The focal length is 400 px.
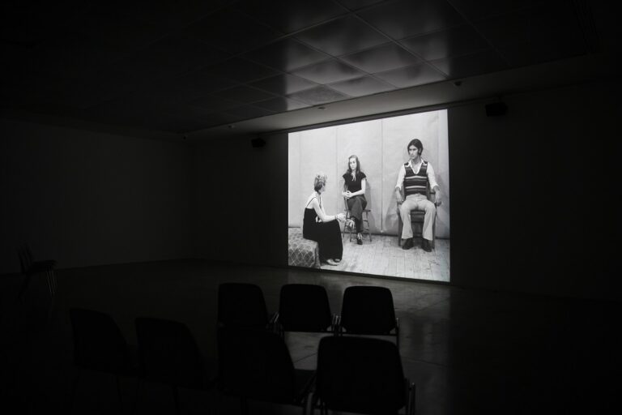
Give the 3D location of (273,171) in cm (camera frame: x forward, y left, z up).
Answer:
(969, 91, 87)

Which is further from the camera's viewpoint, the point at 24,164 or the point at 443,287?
the point at 24,164

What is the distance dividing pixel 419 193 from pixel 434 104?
1610mm

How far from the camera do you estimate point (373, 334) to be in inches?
119

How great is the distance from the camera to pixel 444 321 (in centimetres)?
471

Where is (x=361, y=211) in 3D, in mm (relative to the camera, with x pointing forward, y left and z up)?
(8133, -1023, -90)

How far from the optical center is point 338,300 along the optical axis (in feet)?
18.9

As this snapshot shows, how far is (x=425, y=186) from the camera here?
7.35 meters

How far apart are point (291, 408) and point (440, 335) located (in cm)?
215

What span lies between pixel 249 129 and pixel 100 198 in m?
3.92

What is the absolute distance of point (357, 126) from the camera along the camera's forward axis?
8.22 metres

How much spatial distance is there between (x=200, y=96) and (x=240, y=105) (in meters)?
0.81

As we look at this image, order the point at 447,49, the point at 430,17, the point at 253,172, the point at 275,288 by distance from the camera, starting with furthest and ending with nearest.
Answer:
the point at 253,172, the point at 275,288, the point at 447,49, the point at 430,17

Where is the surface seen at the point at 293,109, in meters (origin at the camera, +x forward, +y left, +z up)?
(7.46, 0.32, 1.81)

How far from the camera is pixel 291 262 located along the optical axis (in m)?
9.33

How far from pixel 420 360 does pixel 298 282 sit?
13.2 ft

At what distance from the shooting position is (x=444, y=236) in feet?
23.6

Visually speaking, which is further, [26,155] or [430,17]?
[26,155]

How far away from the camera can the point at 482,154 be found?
6828 mm

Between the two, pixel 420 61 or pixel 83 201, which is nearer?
pixel 420 61

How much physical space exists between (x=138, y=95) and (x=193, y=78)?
55.4 inches

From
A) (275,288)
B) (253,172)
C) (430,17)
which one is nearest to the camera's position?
(430,17)

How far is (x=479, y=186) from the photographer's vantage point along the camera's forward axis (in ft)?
22.5
